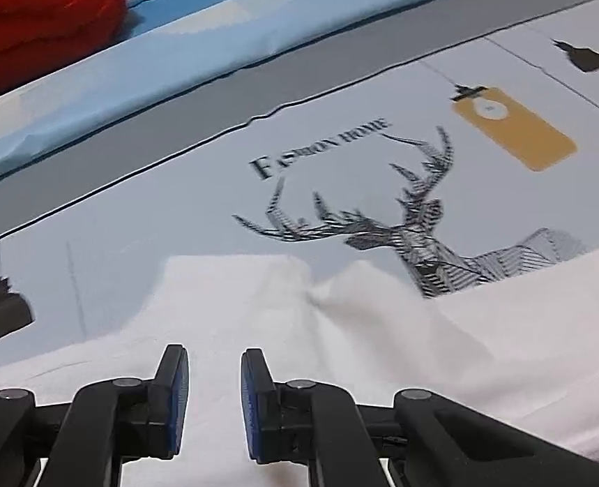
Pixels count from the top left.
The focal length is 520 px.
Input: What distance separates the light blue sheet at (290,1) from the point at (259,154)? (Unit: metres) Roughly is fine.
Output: I'd say 0.29 m.
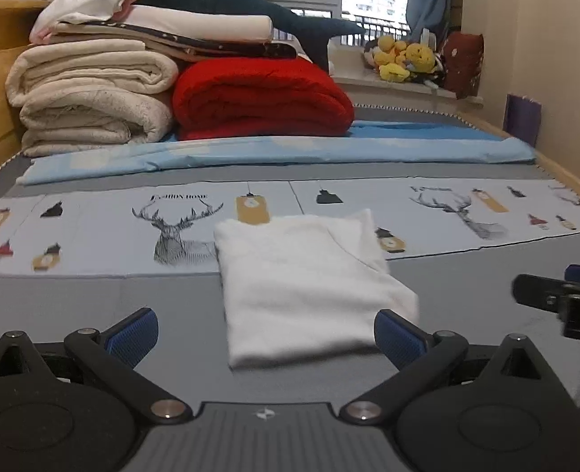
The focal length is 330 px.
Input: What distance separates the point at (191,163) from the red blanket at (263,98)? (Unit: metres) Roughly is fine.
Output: I'd say 0.31 m.
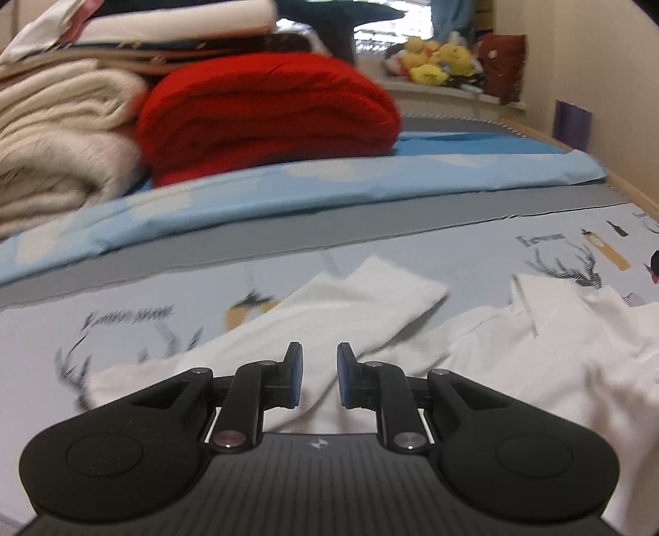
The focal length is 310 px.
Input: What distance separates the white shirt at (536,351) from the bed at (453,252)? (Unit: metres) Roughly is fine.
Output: I'd say 0.18 m.
